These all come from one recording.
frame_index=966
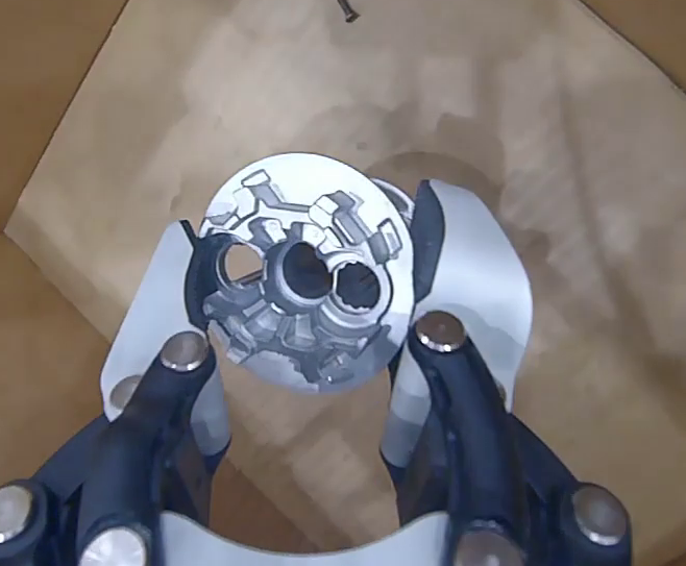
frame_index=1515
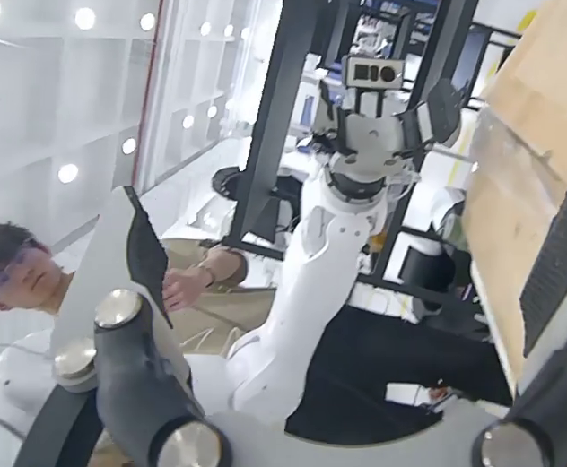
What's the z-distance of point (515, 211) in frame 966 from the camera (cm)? Around 16.1 cm.
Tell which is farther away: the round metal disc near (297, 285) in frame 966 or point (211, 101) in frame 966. Point (211, 101) in frame 966.
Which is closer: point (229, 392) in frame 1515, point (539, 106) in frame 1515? Point (539, 106) in frame 1515.
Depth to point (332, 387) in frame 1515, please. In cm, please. Around 103.0 cm.
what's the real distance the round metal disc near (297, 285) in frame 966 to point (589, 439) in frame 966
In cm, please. Around 12.7 cm.
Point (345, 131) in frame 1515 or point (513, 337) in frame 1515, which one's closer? Point (513, 337) in frame 1515.
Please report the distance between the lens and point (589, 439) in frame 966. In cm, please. Around 18.1 cm.
